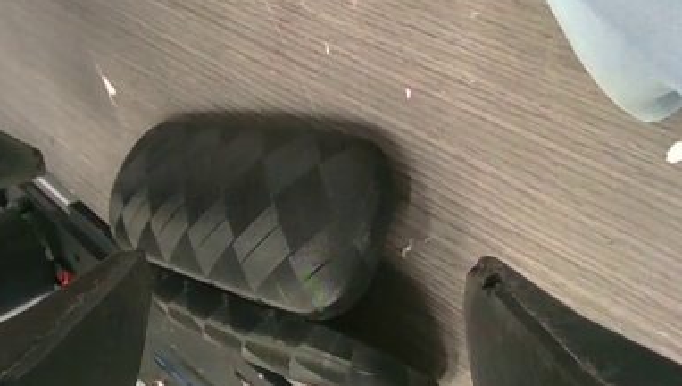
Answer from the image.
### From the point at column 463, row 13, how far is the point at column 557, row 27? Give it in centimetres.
Roughly 2.8 cm.

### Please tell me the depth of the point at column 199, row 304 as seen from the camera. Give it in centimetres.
Roughly 28.7 cm.

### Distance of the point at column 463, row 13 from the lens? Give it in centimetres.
Roughly 20.5 cm.

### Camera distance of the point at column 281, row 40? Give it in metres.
Roughly 0.264 m.

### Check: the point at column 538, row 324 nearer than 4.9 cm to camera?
No.

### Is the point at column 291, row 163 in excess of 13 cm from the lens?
Yes.

